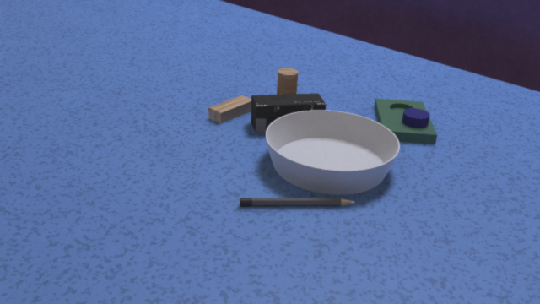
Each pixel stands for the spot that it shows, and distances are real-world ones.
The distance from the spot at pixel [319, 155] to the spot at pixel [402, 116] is 13 centimeters.
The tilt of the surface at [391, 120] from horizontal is 0°.
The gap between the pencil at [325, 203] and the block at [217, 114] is 16 centimeters.
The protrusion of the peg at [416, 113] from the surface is 1 centimeter.
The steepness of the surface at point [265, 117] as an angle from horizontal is 90°.
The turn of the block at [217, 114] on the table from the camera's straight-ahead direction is 40°.
